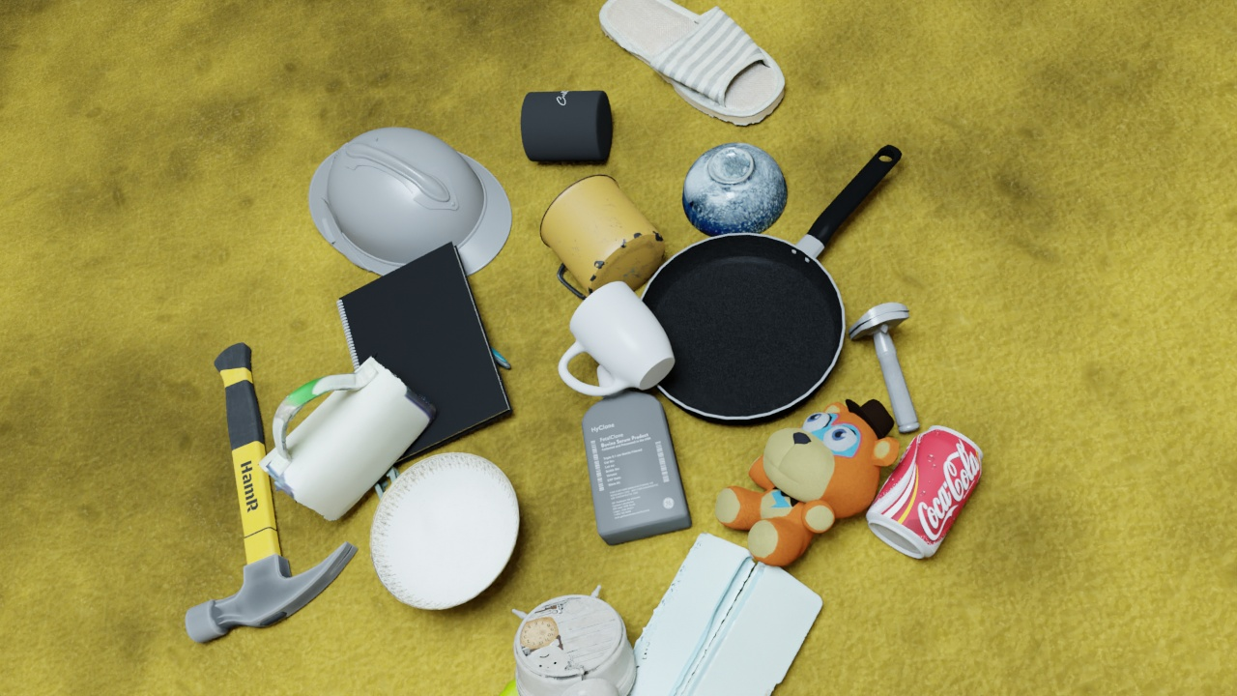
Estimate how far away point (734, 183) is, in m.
0.919
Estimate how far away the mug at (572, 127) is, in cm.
102.5
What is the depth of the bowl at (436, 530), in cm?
83.7
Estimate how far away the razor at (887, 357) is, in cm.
82.7
